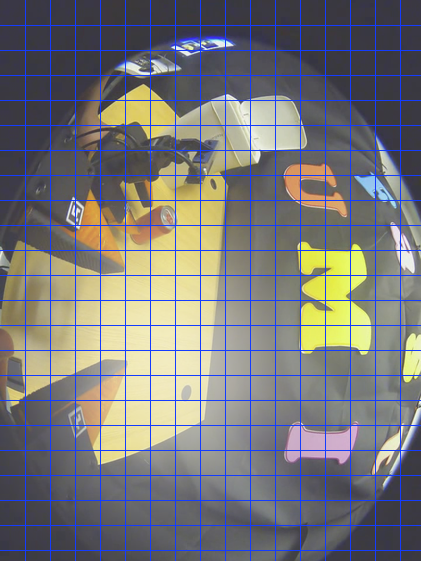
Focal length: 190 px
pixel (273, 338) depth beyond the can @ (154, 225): 18cm.
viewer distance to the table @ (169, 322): 47cm.
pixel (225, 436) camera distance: 47cm.
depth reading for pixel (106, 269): 13cm.
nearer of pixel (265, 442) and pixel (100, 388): Pixel (100, 388).
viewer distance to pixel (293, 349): 47cm.
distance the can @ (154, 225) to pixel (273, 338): 47cm.
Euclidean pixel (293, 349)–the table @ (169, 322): 40cm.
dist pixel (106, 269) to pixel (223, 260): 61cm.
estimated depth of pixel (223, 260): 72cm.
